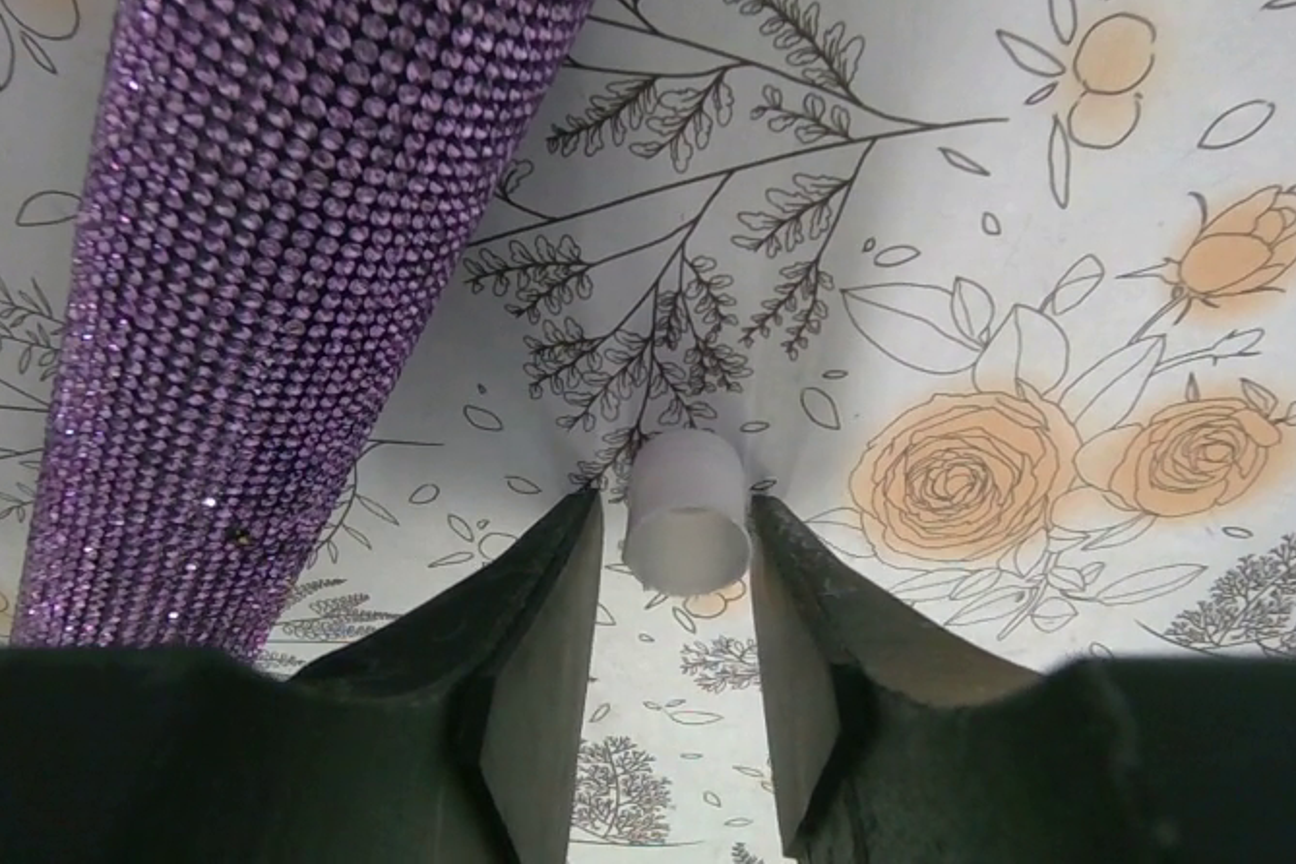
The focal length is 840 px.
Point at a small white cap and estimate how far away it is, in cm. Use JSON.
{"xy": [686, 553], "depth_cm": 13.4}
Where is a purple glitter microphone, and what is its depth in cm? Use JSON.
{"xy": [332, 64], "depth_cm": 7.3}
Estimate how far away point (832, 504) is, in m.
0.150
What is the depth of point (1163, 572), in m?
0.160
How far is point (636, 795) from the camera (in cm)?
20.1
